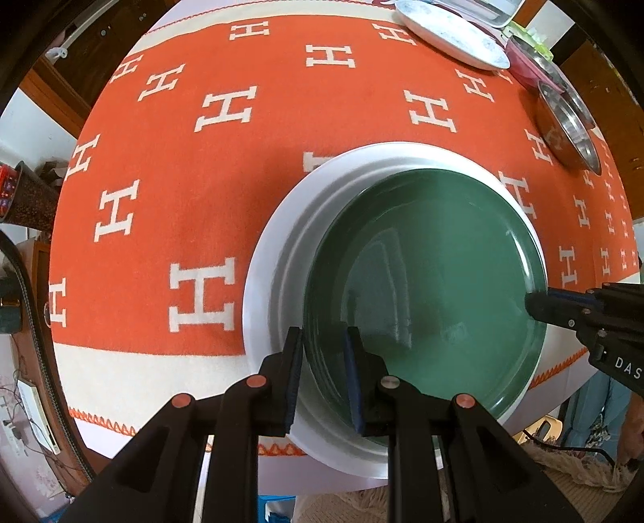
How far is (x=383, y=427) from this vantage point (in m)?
0.06

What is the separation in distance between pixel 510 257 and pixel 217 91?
0.884 ft

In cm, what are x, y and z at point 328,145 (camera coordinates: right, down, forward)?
(0.6, -8.8, 15.6)

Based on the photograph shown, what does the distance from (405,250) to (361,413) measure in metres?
0.10

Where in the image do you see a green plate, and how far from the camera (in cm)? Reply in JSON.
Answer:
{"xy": [426, 276], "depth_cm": 14.0}

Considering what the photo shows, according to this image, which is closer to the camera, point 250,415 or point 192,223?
point 250,415

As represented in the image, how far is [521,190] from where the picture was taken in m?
0.17

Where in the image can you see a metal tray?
(479,9)

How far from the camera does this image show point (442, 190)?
14.0cm

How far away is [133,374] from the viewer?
0.13 metres

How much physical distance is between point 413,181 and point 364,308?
8.3 centimetres

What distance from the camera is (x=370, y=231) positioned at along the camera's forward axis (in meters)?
0.14

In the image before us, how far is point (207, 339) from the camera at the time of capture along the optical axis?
5.34 inches

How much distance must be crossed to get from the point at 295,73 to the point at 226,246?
163 mm

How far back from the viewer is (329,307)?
5.20 inches

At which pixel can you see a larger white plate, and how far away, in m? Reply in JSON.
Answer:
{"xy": [273, 241], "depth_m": 0.128}

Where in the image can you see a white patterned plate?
(450, 35)

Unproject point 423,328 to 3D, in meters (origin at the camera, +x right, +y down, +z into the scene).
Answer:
(0.062, 0.034, 0.137)

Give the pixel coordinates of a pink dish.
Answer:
(524,64)

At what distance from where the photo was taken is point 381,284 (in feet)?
0.45
